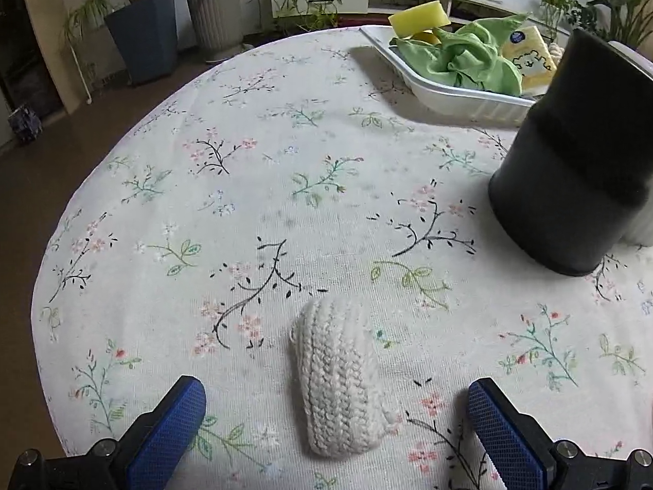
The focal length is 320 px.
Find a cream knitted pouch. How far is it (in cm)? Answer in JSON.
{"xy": [336, 378], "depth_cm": 10.1}
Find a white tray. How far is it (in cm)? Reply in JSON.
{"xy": [445, 92], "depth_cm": 17.4}
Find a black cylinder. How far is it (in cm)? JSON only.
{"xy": [587, 159], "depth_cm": 9.4}
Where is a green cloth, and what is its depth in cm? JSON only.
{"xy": [466, 62], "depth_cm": 18.5}
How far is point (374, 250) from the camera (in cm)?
14.3
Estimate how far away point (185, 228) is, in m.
0.150
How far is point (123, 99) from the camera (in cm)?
123.8
